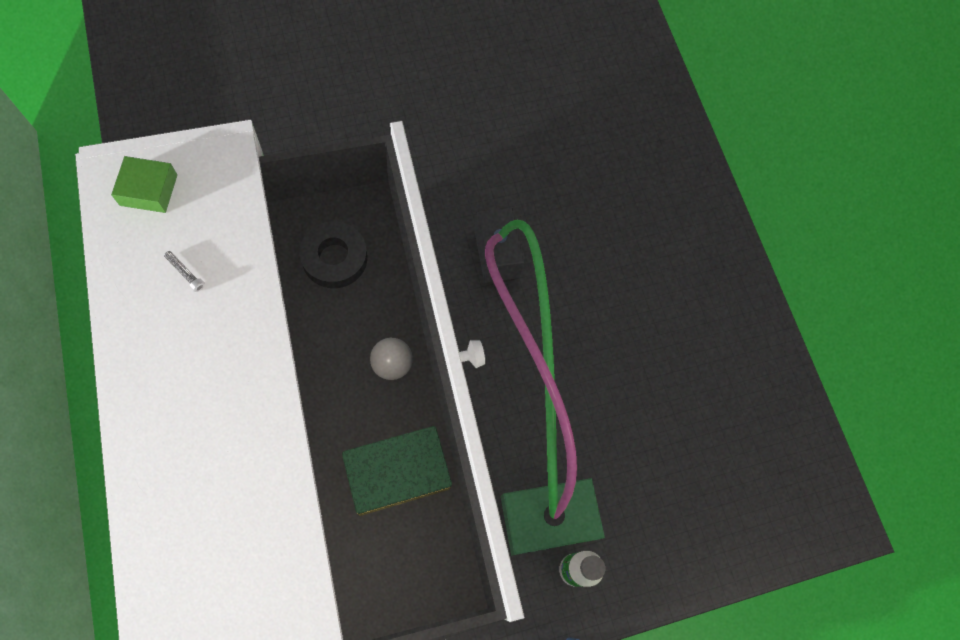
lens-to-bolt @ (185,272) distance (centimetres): 68
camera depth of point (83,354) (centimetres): 178
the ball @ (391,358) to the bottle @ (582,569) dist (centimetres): 42
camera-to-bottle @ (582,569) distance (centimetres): 97
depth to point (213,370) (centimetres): 66
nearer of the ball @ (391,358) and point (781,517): ball @ (391,358)
